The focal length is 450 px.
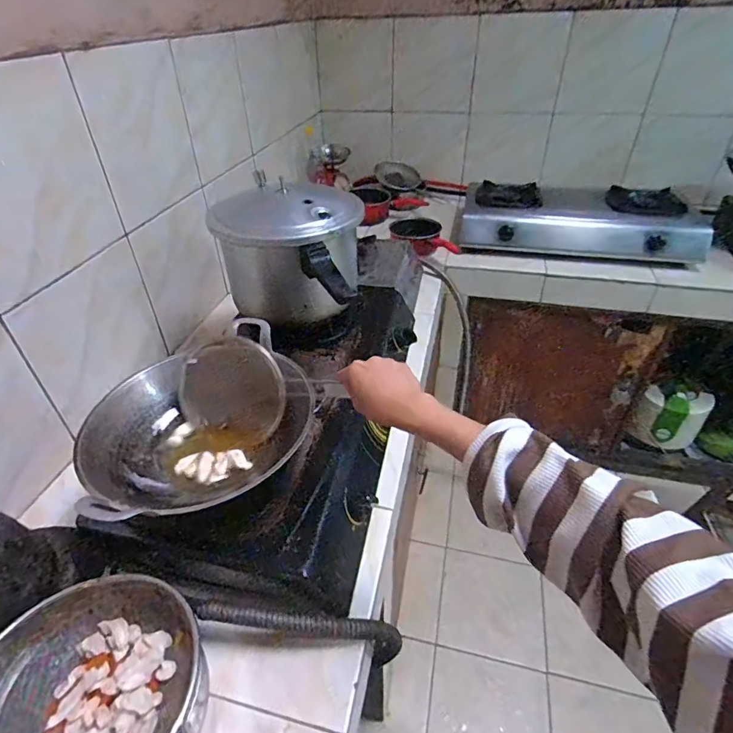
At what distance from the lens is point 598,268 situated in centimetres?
129.9

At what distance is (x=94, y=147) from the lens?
0.763 metres

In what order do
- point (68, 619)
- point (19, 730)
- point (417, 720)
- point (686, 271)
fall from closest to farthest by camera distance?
point (19, 730) → point (68, 619) → point (417, 720) → point (686, 271)

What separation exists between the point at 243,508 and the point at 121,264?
1.856 feet

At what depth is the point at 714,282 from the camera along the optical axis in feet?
4.073

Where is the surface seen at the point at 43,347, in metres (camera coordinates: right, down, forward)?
(-0.531, -0.031, 0.728)

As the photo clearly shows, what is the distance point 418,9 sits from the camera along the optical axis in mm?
1515

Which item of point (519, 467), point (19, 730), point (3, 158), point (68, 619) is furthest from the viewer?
point (3, 158)

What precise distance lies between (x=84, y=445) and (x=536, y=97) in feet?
5.774

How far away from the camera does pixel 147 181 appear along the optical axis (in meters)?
0.907

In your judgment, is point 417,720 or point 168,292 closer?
point 168,292

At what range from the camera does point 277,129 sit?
145.8cm

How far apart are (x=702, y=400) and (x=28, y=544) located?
1.792 m

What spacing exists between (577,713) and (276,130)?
183.9 centimetres

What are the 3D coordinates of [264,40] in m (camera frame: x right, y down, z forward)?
(-0.305, -0.968, 1.331)

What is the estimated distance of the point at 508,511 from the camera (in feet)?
1.217

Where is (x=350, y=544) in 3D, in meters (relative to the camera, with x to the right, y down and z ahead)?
(-0.023, 0.247, 0.628)

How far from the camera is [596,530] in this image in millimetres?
335

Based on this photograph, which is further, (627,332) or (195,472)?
(627,332)

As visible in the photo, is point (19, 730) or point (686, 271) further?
point (686, 271)

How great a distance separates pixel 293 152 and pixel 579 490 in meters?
1.496

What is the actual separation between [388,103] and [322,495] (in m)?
1.611

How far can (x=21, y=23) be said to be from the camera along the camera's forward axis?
644 millimetres
